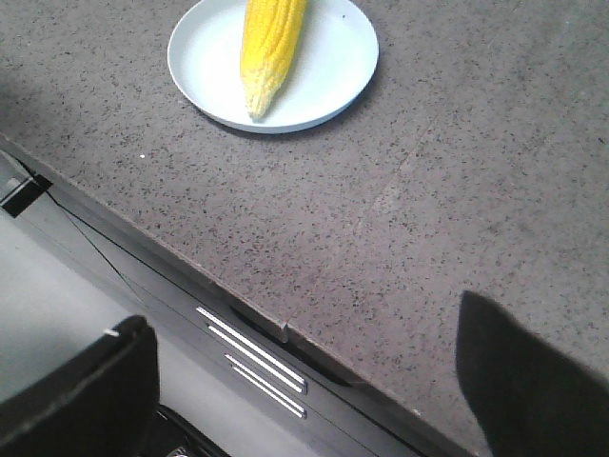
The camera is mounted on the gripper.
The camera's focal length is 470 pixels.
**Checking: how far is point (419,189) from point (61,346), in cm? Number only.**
108.6

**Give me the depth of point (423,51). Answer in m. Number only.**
0.441

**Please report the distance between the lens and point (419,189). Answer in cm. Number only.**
36.5

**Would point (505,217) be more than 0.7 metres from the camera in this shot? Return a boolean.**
False

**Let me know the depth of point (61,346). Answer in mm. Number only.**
1148

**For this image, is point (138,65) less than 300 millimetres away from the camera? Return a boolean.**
False

